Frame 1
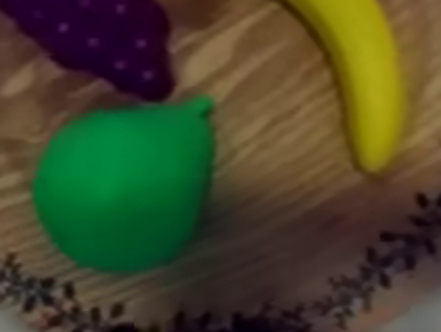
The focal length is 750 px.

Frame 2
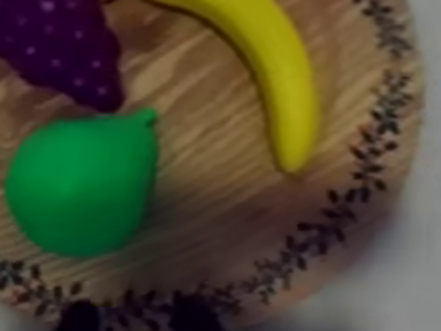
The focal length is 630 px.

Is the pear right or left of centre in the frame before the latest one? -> Left
